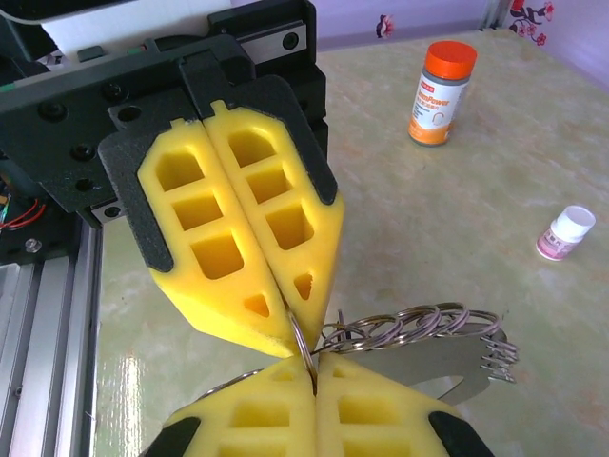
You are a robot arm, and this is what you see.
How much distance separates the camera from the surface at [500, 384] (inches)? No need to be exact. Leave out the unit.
11
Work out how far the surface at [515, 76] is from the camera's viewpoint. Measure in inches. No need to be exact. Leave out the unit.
23
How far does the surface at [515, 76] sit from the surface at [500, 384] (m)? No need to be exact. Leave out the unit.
0.49
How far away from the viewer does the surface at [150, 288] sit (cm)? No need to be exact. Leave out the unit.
33
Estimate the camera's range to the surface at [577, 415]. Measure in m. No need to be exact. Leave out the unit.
0.27
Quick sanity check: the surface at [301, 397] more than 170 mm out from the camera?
no
